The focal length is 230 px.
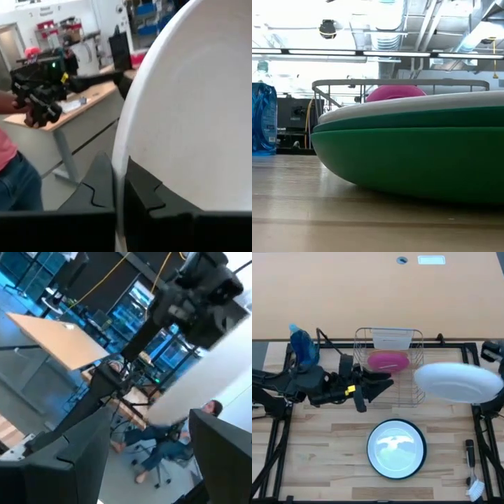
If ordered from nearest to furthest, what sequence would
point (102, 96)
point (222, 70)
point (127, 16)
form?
point (222, 70) → point (102, 96) → point (127, 16)

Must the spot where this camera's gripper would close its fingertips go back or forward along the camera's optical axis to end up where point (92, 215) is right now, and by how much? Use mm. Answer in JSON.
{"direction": "back", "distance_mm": 73}

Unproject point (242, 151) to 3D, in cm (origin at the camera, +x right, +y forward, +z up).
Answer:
(9.0, 19.0, -2.0)

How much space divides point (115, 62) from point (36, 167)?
1576 mm

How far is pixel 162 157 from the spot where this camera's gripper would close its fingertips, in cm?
4.5

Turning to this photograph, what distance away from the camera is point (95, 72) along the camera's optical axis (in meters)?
2.328

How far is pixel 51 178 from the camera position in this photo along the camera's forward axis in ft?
8.099

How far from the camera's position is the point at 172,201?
6.6 cm

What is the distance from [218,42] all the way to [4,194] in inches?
29.26

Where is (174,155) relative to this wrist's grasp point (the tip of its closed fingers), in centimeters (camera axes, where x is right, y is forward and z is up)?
(3.5, 4.4, -0.1)

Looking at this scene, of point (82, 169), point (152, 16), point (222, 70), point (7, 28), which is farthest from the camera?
point (152, 16)

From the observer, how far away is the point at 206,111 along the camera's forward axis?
0.164m

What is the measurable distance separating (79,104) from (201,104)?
1.751 metres

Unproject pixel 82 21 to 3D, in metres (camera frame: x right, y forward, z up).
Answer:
(-0.864, 4.362, 2.052)

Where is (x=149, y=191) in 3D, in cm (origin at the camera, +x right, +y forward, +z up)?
(0.7, 7.1, -2.0)

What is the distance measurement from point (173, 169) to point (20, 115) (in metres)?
2.061

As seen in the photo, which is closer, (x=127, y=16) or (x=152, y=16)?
(x=127, y=16)

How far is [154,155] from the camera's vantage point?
5.51 inches

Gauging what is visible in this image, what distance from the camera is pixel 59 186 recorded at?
2320mm

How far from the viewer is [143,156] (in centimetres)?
13.3

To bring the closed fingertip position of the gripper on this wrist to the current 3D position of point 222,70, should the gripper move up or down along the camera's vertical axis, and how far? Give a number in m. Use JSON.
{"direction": "up", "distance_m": 0.056}

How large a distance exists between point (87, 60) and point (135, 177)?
7.498 ft

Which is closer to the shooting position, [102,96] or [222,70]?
[222,70]

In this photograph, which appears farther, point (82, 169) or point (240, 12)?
point (82, 169)

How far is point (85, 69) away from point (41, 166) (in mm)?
1336

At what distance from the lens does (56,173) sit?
2470mm

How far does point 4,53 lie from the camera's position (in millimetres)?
3609
